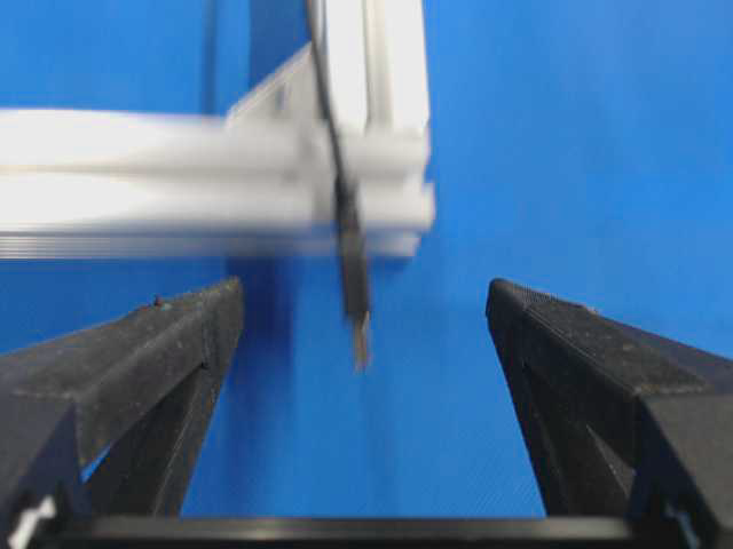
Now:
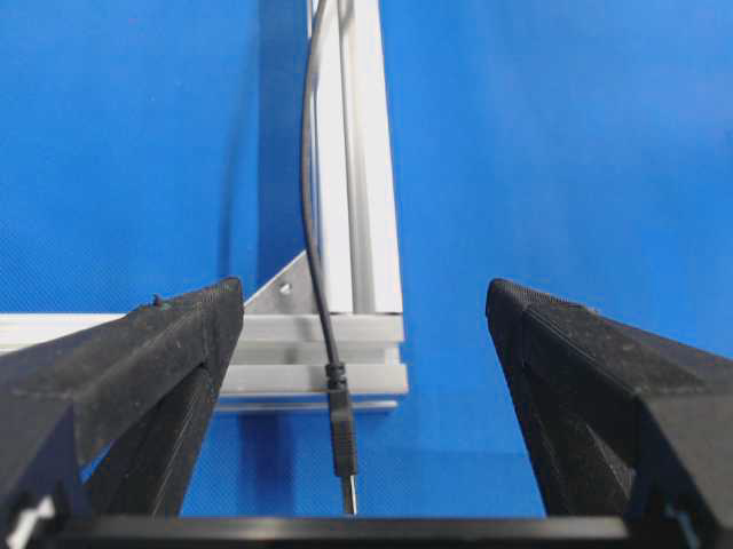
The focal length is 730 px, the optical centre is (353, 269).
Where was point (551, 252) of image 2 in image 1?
[599, 75]
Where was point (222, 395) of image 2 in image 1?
[205, 223]
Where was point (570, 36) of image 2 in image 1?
out of view
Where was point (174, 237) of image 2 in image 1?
[144, 50]
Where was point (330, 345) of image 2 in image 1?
[338, 164]
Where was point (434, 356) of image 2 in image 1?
[462, 192]
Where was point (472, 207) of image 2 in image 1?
[505, 22]
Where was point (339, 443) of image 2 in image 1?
[351, 278]
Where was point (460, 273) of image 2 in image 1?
[492, 98]
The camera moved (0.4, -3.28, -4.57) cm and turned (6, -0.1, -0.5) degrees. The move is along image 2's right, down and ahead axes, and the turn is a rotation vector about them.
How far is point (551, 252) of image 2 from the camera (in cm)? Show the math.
In image 1: (599, 75)
Lens distortion: small
Corrected for the turn = (599, 75) rotated by (-6, 0.1, 0.5) degrees = (596, 157)
Shift in y = 157 - 252 = -95 px
Pixels from centre = 157 - 269 = -112 px
Depth = (focal length * move down - pixels from centre * move ahead) / shift = (730 * (-3.28) - (-112) * (-4.57)) / (-95) = (-2394.4 - 511.84) / (-95) = -2906.24 / (-95) = 30.6 cm
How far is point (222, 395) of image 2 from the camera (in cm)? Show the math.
In image 1: (205, 223)
Lens distortion: small
Corrected for the turn = (205, 223) rotated by (-6, 0.1, 0.5) degrees = (207, 298)
Shift in y = 298 - 395 = -97 px
Pixels from centre = 298 - 269 = 29 px
Depth = (focal length * move down - pixels from centre * move ahead) / shift = (730 * (-3.28) - 29 * (-4.57)) / (-97) = (-2394.4 - (-132.53)) / (-97) = -2261.87 / (-97) = 23.3 cm
